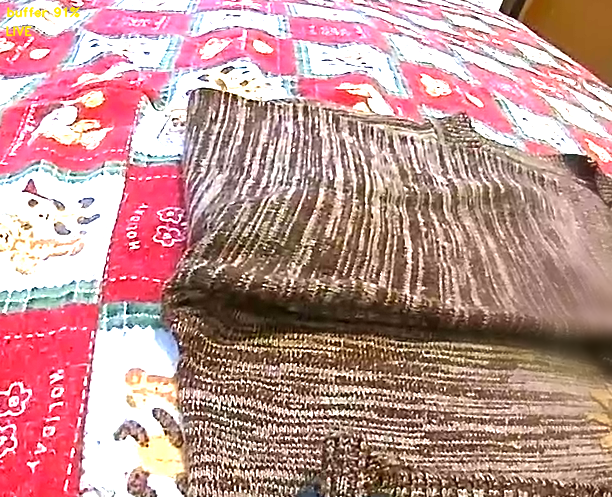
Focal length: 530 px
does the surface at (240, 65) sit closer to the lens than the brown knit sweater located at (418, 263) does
No.
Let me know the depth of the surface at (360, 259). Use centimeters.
Approximately 19.4 centimetres.
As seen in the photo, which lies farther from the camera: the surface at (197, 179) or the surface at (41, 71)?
The surface at (41, 71).
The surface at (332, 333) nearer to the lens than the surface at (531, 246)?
Yes.
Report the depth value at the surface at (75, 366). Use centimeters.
Approximately 14.7 centimetres.
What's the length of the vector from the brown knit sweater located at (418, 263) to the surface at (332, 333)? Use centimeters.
Approximately 5.4 centimetres.
